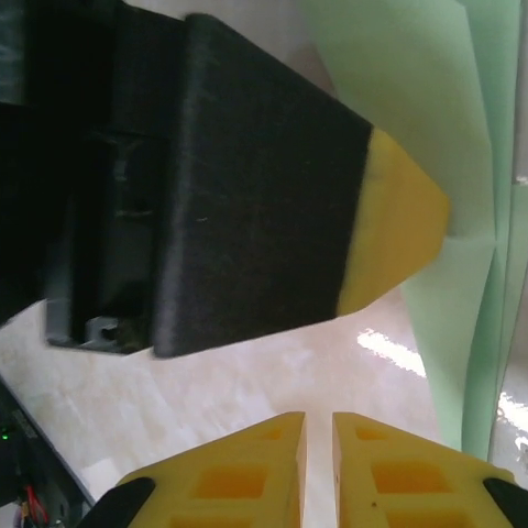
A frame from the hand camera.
Where does the thin pale green paper sheet seen at (399,59) sit, left or right, with respect to the gripper? Answer in a sentence.
The side of the gripper that the thin pale green paper sheet seen at (399,59) is on is the right.
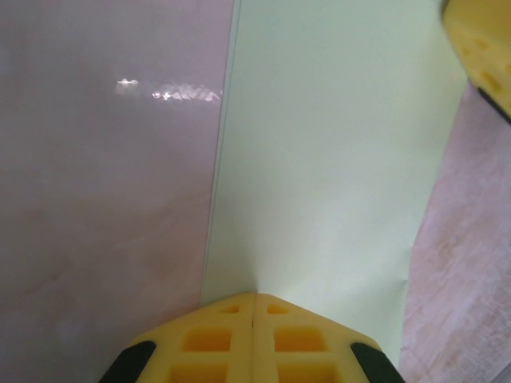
Where does the paper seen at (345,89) sit, left or right, with respect to the gripper? Answer in a sentence.
The side of the gripper that the paper is on is the right.
